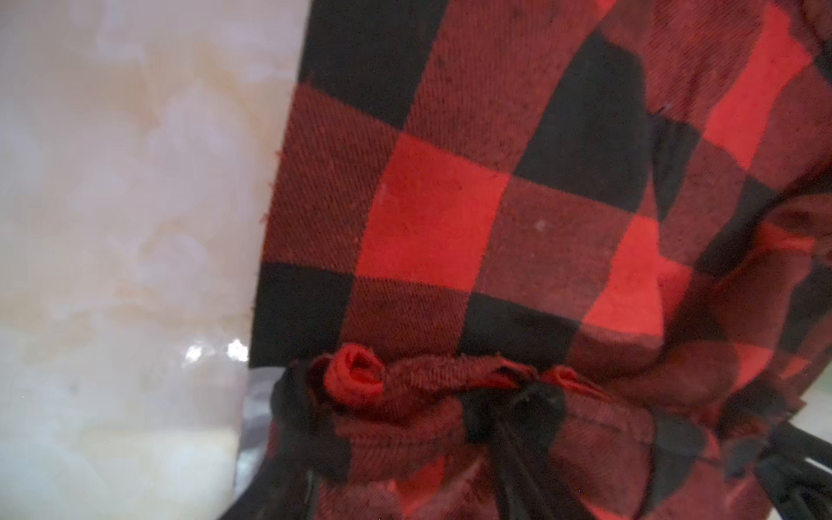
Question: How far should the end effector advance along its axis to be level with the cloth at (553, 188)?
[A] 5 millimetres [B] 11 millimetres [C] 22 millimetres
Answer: [C] 22 millimetres

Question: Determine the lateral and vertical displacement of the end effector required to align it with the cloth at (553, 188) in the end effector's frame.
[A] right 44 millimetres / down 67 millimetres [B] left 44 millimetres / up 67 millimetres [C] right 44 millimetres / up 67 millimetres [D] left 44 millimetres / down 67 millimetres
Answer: [C] right 44 millimetres / up 67 millimetres

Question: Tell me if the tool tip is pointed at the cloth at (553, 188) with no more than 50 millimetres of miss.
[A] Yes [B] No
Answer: [B] No

